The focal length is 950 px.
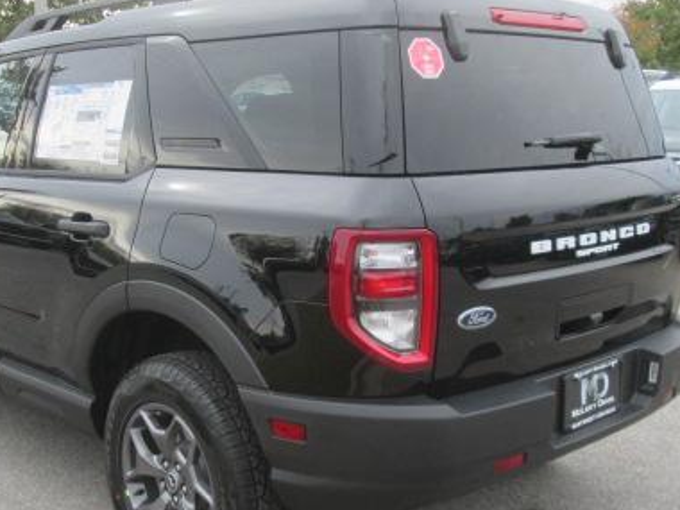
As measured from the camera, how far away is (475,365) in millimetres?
2647

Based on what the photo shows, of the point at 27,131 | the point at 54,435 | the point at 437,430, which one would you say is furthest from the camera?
the point at 54,435

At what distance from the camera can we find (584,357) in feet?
9.89

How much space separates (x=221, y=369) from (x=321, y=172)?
69 centimetres

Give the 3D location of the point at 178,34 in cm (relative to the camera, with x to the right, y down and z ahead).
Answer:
(-53, -72, 310)

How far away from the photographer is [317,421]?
2.54 m

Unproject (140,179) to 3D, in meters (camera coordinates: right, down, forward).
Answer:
(-0.65, -0.25, 3.09)

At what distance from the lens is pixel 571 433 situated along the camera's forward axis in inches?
115

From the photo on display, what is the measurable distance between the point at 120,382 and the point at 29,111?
4.00 ft

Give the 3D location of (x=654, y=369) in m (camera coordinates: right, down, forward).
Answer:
(1.03, 0.38, 3.21)

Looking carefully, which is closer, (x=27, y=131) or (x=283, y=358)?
(x=283, y=358)

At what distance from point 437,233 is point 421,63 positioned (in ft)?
1.66

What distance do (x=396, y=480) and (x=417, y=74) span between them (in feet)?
3.63

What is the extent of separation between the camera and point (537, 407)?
2.73m

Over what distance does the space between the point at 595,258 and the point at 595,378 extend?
1.21 ft

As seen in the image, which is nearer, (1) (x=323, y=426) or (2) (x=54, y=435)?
(1) (x=323, y=426)

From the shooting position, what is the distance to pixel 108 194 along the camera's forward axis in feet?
10.4

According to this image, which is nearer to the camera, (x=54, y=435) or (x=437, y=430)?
(x=437, y=430)

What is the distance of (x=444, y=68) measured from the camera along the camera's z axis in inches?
108

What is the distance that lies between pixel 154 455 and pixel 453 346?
3.62 feet

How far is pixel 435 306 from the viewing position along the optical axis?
8.28 feet

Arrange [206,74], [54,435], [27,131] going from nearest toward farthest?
[206,74], [27,131], [54,435]

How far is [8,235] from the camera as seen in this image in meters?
3.57
